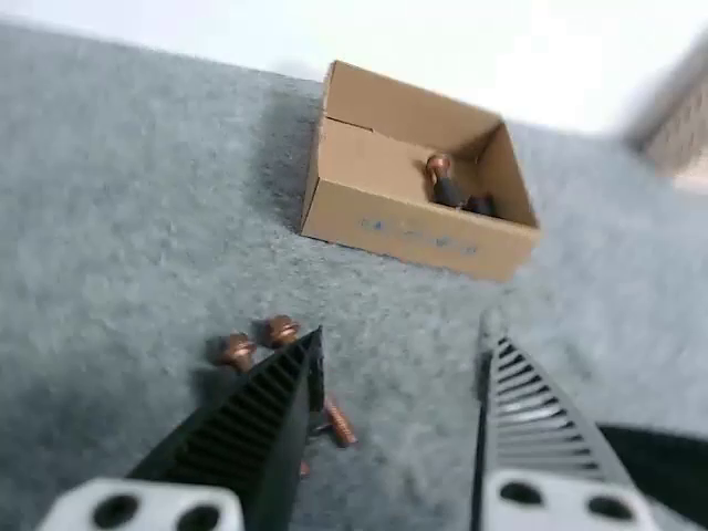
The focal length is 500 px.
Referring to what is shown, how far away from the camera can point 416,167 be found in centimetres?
41.3

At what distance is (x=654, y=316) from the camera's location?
1.244ft

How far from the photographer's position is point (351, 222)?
31.1cm

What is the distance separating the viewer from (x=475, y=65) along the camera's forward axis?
18.86 inches

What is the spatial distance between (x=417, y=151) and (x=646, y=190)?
263 millimetres

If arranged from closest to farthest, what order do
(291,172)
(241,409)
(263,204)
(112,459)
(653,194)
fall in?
(241,409) → (112,459) → (263,204) → (291,172) → (653,194)

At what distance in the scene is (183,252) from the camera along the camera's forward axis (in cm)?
28.5

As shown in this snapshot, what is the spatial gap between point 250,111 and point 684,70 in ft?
1.512

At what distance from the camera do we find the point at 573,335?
33.8cm

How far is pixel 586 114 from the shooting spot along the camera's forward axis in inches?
21.68

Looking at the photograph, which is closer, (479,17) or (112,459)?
(112,459)

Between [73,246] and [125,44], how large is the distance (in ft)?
0.712

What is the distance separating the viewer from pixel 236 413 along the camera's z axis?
0.099 m

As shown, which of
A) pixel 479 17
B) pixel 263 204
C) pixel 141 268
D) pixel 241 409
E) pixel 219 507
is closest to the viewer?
pixel 219 507

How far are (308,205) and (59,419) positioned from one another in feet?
0.559

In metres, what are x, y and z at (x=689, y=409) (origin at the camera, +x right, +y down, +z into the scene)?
(0.218, 0.094, 0.324)

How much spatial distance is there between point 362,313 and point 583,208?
0.272 meters

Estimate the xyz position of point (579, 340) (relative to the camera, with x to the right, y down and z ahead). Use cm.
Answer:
(15.2, 5.1, 33.7)

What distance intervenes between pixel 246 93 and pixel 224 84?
0.74 inches

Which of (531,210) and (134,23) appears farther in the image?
(134,23)

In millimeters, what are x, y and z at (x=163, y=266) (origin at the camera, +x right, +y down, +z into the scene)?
(-105, 1, 275)

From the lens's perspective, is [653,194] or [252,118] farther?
[653,194]

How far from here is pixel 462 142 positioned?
0.432m
